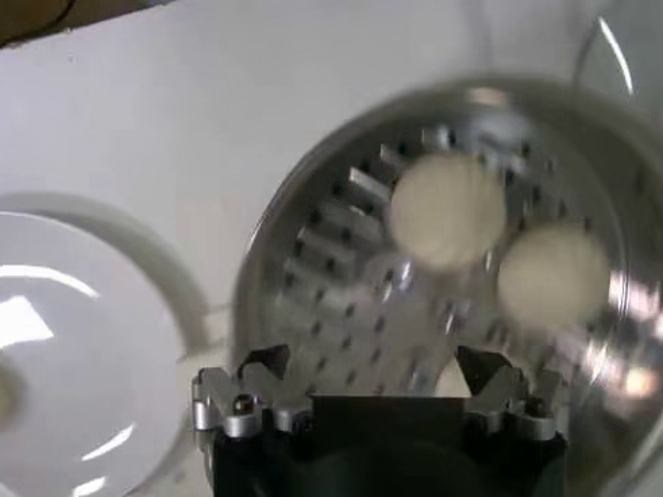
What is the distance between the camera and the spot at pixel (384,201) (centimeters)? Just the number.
30.1

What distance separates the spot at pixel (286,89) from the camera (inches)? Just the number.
16.6

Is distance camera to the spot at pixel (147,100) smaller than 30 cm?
nope

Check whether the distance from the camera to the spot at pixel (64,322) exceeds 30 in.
nope

